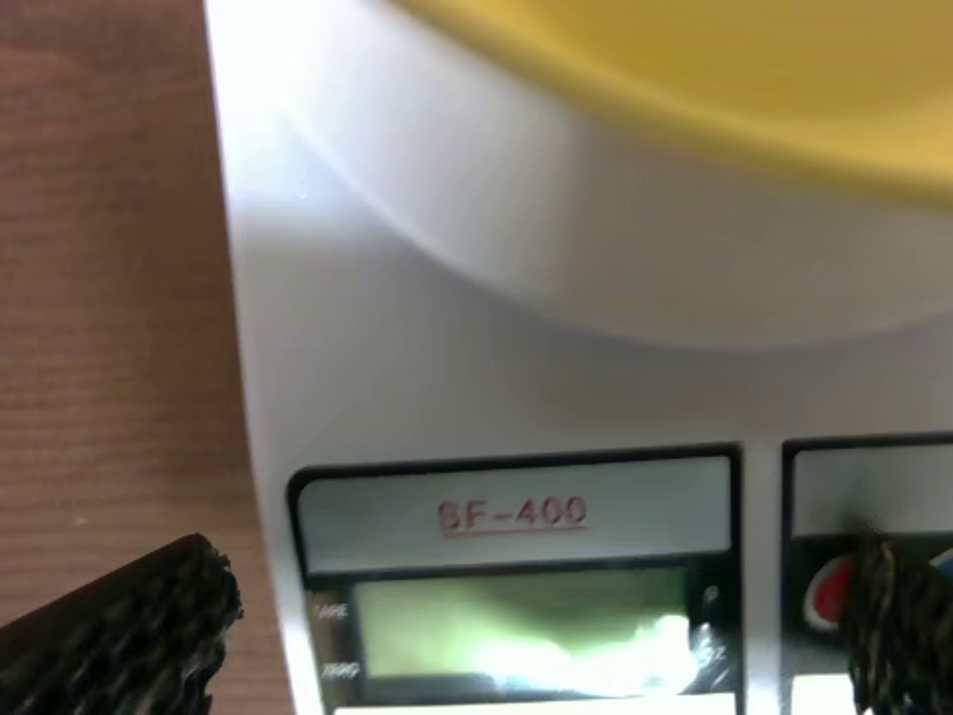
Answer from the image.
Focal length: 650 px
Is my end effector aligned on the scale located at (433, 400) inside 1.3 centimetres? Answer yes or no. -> No.
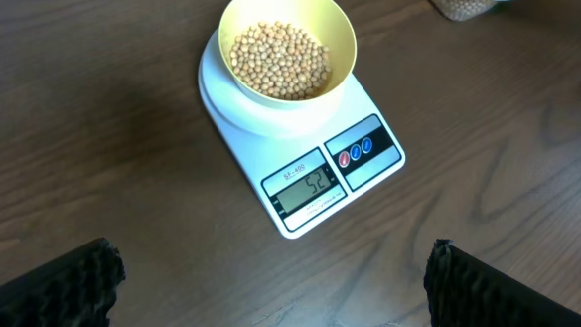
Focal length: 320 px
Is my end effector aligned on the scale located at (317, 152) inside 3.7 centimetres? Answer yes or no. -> No.
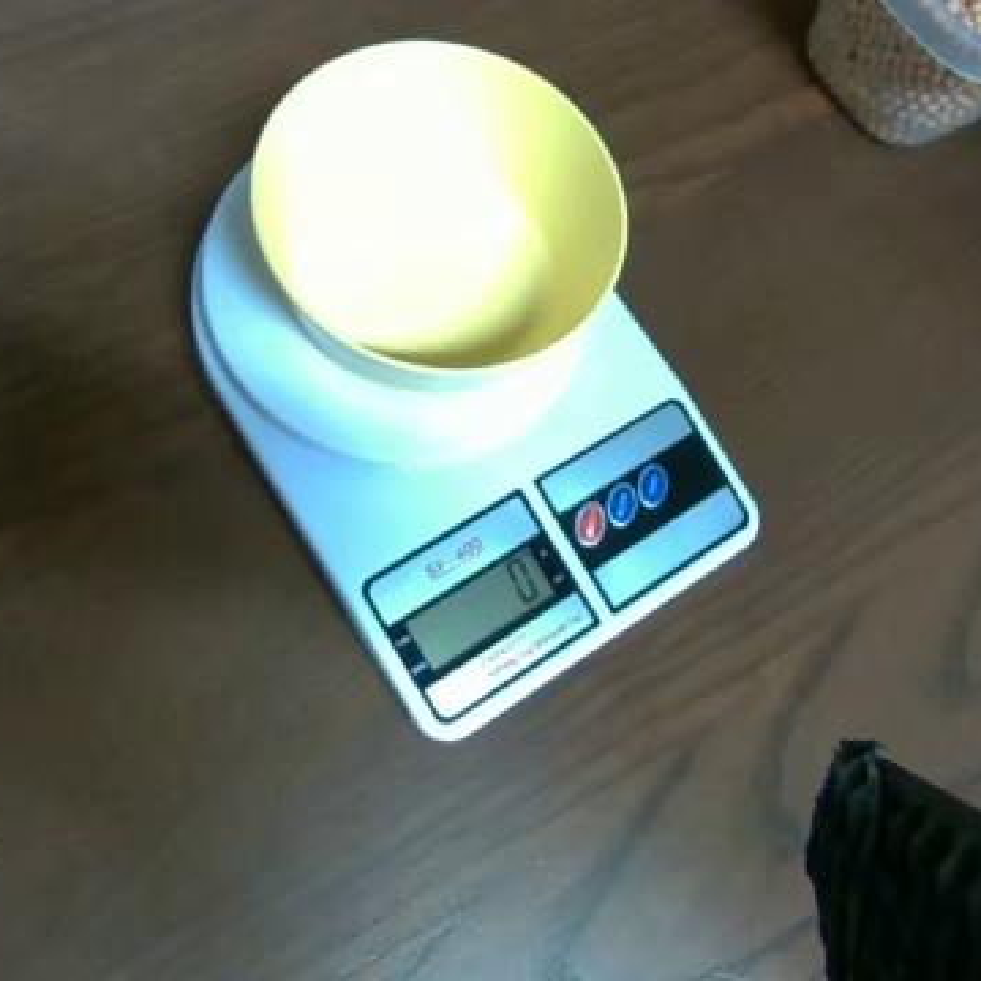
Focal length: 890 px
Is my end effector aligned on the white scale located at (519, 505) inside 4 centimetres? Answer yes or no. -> No.
